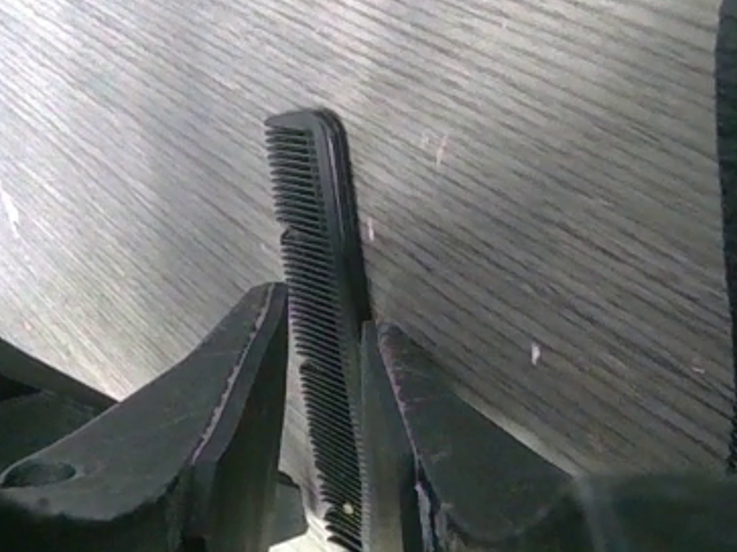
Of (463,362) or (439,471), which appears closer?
(439,471)

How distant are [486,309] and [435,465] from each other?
5.0 centimetres

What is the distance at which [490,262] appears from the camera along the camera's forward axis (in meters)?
0.129

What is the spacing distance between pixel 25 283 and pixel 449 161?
0.197 m

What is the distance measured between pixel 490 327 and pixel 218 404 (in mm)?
47

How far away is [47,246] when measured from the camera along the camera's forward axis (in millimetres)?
255

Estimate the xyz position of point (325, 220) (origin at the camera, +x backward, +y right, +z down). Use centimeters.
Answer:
(-14.9, -0.7, -1.0)

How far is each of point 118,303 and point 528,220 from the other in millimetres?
142

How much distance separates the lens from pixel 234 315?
142mm

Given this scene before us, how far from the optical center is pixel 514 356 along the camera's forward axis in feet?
0.432

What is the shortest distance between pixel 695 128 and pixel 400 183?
4.9cm

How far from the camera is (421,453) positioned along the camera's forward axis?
0.089 meters

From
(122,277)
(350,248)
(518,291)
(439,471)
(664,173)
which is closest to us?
(439,471)

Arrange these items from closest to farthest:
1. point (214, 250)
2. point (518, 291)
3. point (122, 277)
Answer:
point (518, 291) < point (214, 250) < point (122, 277)

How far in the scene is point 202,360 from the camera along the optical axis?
4.73 inches

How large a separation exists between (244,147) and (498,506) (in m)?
0.106

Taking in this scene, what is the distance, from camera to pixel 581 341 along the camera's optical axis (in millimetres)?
121

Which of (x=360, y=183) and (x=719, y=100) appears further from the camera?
(x=360, y=183)

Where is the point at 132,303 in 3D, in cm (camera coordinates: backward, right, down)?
(-22.4, -6.1, 0.7)

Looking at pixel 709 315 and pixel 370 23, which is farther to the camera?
pixel 370 23

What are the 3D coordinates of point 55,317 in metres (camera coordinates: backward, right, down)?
(-0.269, -0.097, 0.013)

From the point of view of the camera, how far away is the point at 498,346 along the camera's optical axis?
13.3cm

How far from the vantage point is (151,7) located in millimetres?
173
